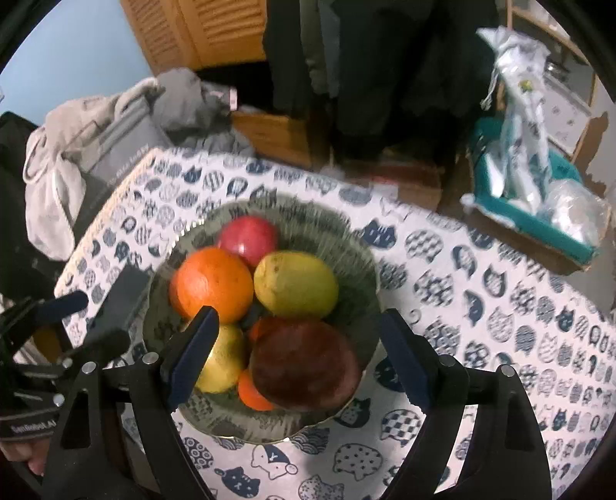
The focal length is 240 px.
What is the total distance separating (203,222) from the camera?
0.27m

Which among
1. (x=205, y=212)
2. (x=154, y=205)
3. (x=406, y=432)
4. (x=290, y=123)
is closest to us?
(x=406, y=432)

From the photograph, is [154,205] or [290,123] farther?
[290,123]

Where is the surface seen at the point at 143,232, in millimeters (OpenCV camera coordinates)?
(-262, -29, 341)

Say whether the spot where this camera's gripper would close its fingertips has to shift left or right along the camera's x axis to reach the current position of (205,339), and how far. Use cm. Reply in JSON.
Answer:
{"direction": "left", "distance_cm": 4.2}

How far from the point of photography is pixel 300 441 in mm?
165

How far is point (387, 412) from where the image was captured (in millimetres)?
156

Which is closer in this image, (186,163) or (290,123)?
(186,163)

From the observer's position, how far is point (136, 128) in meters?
0.38

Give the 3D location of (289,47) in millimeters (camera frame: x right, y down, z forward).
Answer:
(-17, -421, 363)

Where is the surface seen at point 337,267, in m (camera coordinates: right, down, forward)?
(0.042, 0.020, 0.248)

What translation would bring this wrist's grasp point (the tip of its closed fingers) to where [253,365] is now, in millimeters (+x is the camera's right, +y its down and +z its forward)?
(-32, 43, 18)

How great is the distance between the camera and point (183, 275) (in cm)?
16.3

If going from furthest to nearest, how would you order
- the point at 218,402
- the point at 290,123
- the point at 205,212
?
the point at 290,123 > the point at 205,212 > the point at 218,402

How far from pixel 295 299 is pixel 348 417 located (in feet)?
0.38

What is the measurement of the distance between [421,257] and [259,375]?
19.0 centimetres

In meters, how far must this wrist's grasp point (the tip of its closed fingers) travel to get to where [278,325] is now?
0.04

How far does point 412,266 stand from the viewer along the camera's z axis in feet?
0.73

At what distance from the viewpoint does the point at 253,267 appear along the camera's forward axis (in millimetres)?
214

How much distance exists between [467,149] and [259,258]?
474mm

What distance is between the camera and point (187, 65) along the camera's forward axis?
608 mm

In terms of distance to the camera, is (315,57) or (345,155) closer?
(315,57)

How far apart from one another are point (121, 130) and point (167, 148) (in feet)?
0.41

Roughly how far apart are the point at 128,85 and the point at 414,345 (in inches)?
49.11

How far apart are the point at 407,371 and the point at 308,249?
202 millimetres

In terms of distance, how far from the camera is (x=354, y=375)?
135 mm

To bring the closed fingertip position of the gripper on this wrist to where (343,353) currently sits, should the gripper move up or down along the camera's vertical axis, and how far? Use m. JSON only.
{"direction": "down", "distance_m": 0.029}
